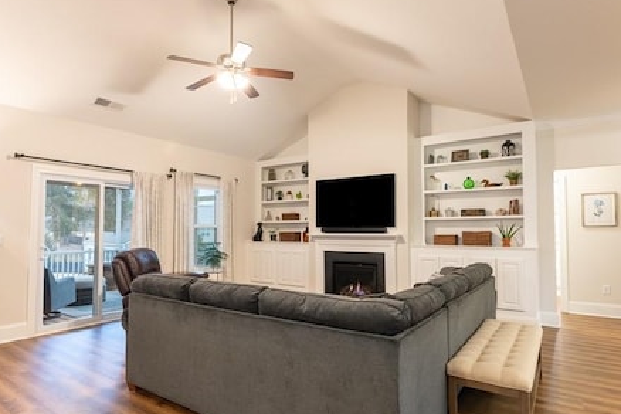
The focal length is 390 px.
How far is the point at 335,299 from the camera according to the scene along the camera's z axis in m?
2.08

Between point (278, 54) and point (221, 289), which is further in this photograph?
point (278, 54)

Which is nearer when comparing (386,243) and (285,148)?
(386,243)

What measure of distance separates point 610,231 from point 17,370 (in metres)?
7.35

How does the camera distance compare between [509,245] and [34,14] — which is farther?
[509,245]

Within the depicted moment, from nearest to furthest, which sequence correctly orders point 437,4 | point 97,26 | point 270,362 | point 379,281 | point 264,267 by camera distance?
point 270,362 → point 437,4 → point 97,26 → point 379,281 → point 264,267

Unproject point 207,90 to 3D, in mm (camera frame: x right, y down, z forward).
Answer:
(-1382, -1562, 5293)

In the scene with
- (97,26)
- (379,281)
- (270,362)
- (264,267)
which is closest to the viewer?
(270,362)

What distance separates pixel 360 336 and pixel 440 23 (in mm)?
2718

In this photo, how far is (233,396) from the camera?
239 cm

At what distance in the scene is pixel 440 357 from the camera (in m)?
2.27

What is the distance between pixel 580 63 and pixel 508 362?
2717 mm

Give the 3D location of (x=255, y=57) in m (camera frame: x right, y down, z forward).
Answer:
(-0.67, -1.83, 4.86)

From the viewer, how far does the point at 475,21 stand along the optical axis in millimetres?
3176

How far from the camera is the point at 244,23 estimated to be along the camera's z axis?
4.19 meters

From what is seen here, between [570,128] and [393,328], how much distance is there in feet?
15.7

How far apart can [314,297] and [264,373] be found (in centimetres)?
54

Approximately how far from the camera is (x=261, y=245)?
7246 mm

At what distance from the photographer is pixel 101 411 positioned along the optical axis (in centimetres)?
270

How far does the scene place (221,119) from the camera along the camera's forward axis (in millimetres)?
6024

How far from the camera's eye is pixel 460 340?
2.67m

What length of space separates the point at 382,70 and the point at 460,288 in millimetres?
3239

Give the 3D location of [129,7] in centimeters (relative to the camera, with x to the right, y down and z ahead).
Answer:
(-168, -184, 366)
